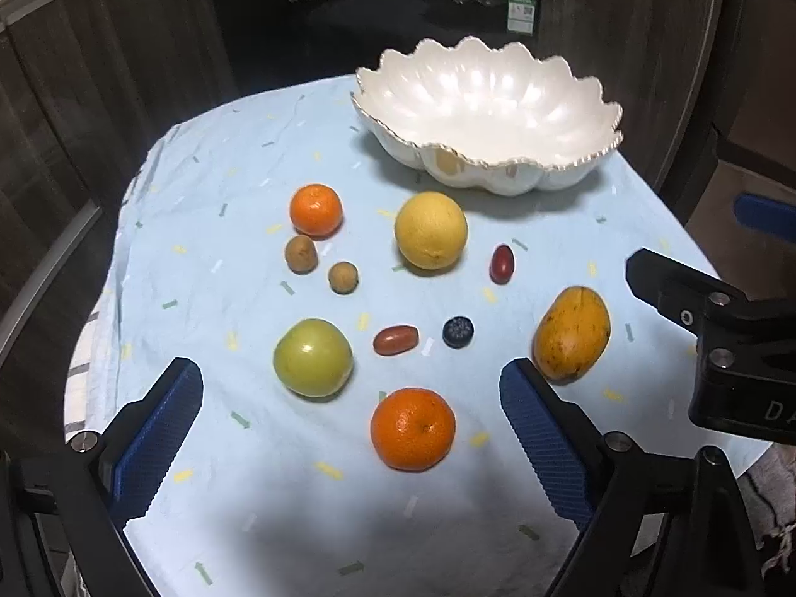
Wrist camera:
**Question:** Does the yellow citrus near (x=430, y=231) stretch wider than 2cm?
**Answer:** Yes.

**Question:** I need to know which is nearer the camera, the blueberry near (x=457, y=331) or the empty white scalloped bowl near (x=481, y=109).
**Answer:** The blueberry.

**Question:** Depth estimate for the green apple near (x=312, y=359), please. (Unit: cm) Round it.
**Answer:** 21cm.

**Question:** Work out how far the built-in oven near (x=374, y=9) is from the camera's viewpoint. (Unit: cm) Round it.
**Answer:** 56cm.

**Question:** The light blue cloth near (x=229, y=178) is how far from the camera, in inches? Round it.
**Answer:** 16in.

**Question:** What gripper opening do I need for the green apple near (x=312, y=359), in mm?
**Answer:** 47mm.

